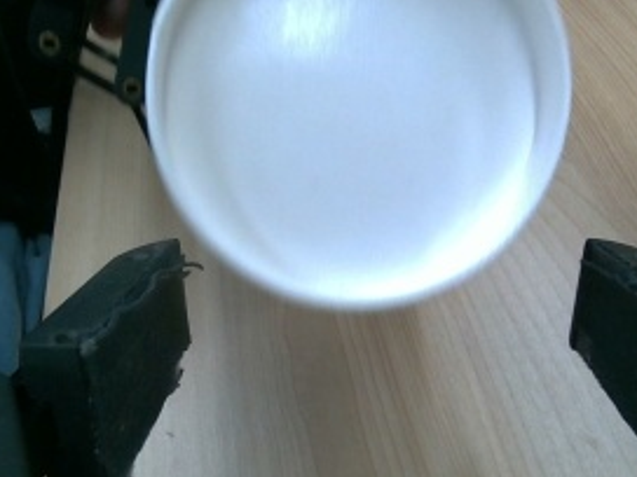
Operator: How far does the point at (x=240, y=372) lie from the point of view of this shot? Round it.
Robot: 0.21 meters
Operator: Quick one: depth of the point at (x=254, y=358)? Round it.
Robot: 0.21 meters
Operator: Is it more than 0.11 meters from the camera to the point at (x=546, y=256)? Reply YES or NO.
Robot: YES
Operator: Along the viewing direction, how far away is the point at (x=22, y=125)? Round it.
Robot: 0.36 meters
